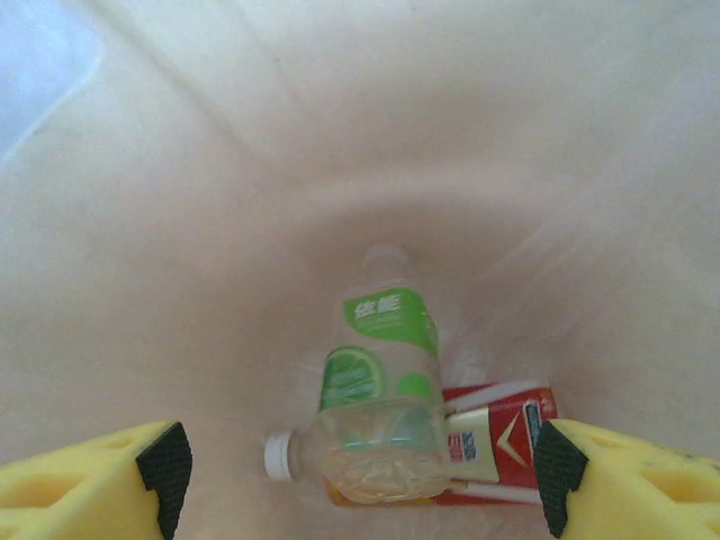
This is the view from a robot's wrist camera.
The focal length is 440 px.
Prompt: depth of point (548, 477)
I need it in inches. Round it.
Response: Around 3 inches

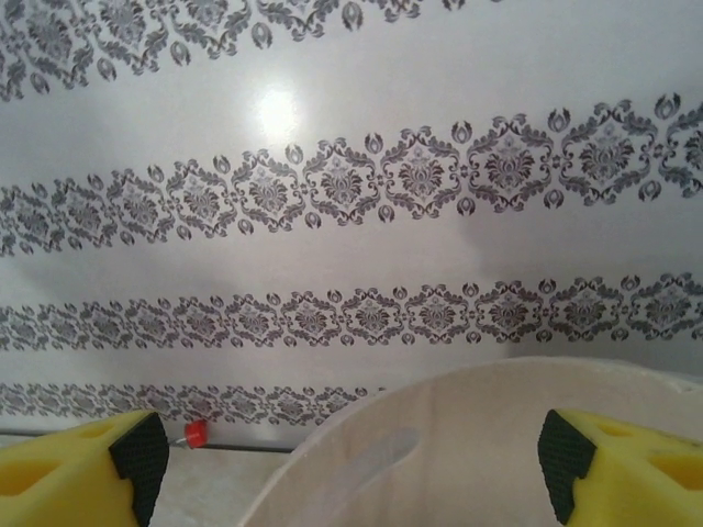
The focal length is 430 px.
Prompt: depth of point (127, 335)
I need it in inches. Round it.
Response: Around 19 inches

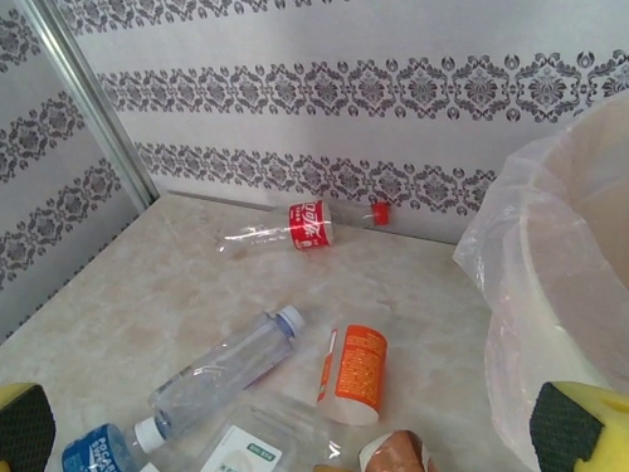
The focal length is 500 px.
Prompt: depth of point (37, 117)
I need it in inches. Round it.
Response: Around 30 inches

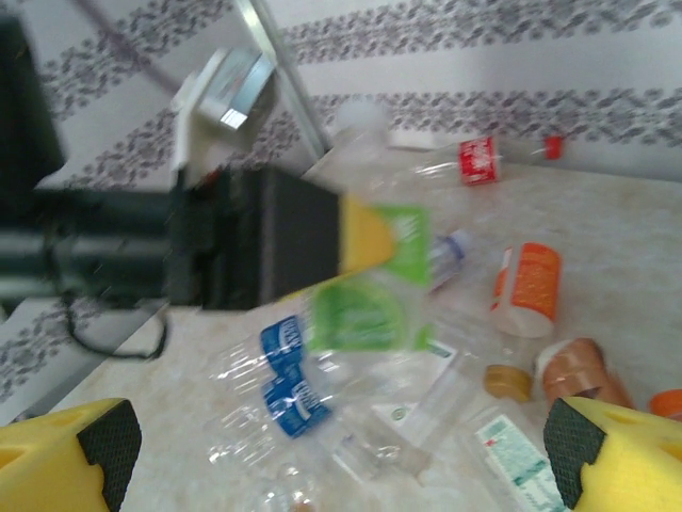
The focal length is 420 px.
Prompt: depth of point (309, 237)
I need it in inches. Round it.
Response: Around 7 inches

